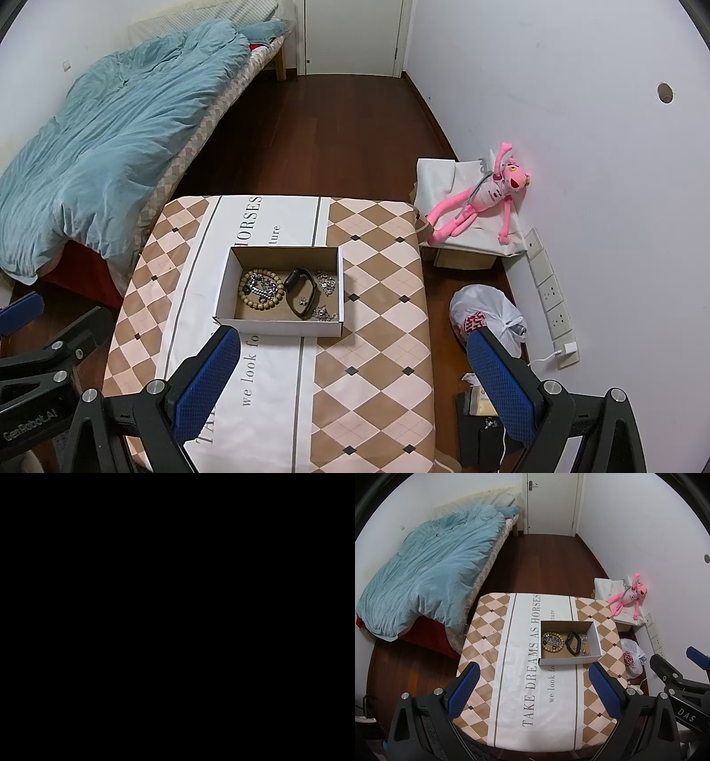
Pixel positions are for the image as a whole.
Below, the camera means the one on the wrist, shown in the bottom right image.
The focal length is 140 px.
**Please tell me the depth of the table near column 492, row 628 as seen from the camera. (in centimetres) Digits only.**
47.3

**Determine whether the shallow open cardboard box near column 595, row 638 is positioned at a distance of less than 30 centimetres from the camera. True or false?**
false

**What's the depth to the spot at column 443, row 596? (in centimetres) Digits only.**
41.2

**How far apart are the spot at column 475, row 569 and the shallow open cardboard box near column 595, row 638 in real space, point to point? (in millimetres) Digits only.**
586

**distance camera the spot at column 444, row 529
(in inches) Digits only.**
44.5

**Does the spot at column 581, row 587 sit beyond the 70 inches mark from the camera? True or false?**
false

